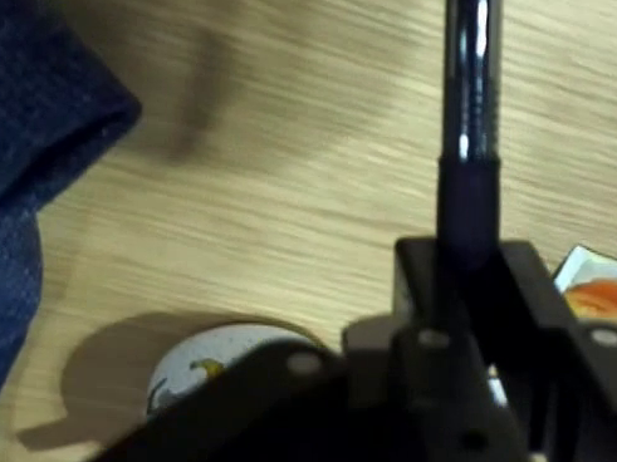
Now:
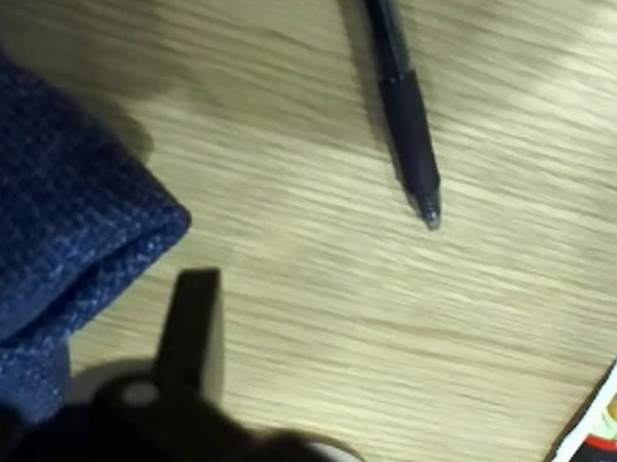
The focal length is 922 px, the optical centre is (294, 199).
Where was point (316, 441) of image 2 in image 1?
[277, 326]
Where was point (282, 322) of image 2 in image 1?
[240, 211]
